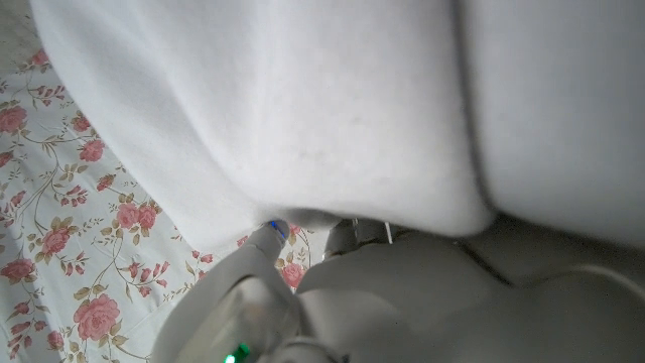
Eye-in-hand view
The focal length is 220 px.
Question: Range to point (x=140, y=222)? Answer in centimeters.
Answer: 53.8 cm

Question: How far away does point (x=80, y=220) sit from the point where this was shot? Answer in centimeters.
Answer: 54.0 cm

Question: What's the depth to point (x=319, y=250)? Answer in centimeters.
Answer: 51.4 cm

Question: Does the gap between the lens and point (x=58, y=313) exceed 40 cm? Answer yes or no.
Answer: Yes

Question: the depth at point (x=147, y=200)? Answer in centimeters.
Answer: 55.3 cm

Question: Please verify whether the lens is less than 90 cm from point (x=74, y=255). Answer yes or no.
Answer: Yes

